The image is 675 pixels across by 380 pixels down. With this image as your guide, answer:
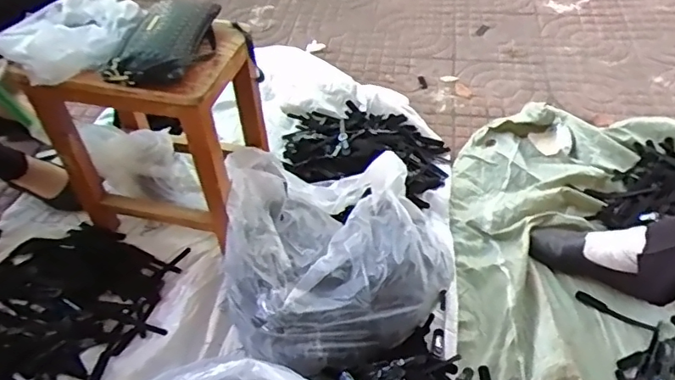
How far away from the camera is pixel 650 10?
1.506m

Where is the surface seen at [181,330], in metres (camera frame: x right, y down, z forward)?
(-0.266, 0.240, 0.901)

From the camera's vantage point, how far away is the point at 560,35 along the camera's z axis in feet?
4.940

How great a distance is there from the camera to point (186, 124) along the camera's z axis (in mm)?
806

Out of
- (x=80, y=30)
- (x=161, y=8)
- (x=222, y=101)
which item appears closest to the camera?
(x=80, y=30)

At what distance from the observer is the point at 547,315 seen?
2.901 feet

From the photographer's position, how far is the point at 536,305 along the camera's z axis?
0.895 metres

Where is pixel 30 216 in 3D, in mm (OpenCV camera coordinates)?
(-628, 55, 1079)

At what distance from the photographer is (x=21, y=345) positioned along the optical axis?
87.6 cm

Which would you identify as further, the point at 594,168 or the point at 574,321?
the point at 594,168

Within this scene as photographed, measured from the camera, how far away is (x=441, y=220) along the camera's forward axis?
1.056 meters

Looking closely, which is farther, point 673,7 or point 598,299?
point 673,7

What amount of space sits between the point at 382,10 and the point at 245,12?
0.423 metres

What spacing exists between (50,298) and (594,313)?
949 mm

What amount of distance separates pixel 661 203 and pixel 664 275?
1.009 ft

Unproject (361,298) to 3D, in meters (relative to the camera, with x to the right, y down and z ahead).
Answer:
(0.038, 0.171, 0.830)

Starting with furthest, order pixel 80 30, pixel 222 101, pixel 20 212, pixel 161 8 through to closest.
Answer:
pixel 222 101 > pixel 20 212 > pixel 161 8 > pixel 80 30

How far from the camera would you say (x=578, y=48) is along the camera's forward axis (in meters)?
1.455

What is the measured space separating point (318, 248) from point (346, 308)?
11.1cm

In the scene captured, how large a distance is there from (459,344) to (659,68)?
97.0 centimetres

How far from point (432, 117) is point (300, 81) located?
34.3 centimetres

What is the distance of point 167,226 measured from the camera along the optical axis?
1.063 metres

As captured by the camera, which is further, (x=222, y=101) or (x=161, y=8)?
(x=222, y=101)
